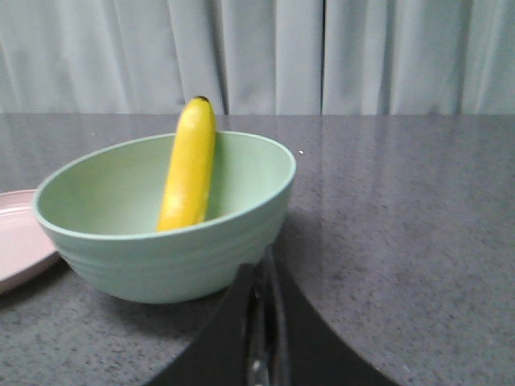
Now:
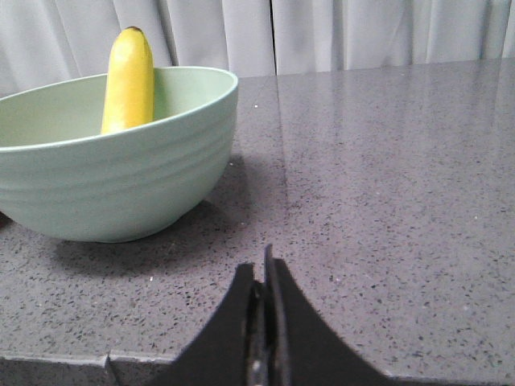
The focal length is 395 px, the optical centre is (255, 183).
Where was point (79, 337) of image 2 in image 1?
out of view
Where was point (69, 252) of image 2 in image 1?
[128, 305]
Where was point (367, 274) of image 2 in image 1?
[405, 365]
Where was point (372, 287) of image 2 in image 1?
[410, 380]
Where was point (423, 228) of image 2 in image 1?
[462, 319]
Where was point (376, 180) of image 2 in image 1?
[418, 255]
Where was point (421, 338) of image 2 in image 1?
out of view
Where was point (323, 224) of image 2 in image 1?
[365, 302]
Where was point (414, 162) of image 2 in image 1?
[457, 237]
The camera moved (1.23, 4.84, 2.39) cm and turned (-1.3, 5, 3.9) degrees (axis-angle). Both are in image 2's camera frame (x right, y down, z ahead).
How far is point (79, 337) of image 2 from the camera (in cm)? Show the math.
In image 1: out of view, so can't triangulate
Depth by eye ≈ 21.5 cm
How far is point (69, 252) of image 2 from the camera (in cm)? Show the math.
In image 1: (128, 305)
Lens distortion: small
Without the rotation = (128, 305) rotated by (1.3, -5, -3.9) degrees = (99, 309)
Parallax in y = 309 − 252 = 57 px
Pixels from centre = 309 − 183 = 126 px
Depth = (focal length × move down − pixels from centre × move ahead) ÷ parallax = (395 × 4.84 − 126 × 2.39) ÷ 57 = (1911.8 − 301.14) ÷ 57 = 1610.66 ÷ 57 = 28.3 cm
